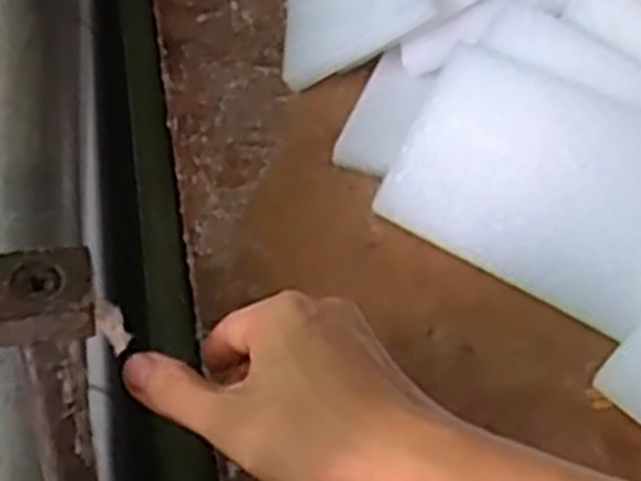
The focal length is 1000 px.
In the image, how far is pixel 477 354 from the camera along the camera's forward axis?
52.7 centimetres

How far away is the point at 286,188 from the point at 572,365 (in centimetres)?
20.0

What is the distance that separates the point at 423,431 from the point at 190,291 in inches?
9.36

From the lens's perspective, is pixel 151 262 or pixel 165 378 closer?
pixel 165 378

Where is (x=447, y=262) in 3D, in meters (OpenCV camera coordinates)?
(0.072, 0.012, 0.567)

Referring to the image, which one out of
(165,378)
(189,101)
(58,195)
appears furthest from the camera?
(189,101)

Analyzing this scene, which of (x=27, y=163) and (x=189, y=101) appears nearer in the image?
(x=27, y=163)

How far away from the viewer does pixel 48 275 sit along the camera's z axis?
226 mm

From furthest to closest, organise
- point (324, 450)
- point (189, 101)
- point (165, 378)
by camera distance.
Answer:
point (189, 101)
point (165, 378)
point (324, 450)

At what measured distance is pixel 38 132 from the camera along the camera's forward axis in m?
0.464

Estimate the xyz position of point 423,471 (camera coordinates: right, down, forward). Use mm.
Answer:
(35, 79, 343)

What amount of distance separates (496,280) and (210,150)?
0.198m

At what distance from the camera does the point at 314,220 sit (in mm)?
595

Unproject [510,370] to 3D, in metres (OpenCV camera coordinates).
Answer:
(0.098, 0.067, 0.520)

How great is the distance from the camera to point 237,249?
22.47 inches

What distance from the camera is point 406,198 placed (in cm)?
57.1

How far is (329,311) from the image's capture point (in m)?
0.398

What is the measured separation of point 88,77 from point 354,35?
0.180 metres

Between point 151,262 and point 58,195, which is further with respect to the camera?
point 151,262

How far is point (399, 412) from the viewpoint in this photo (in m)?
0.358

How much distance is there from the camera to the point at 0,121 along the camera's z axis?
1.550ft

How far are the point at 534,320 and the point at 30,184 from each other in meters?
0.269

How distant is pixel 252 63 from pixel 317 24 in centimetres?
5.4
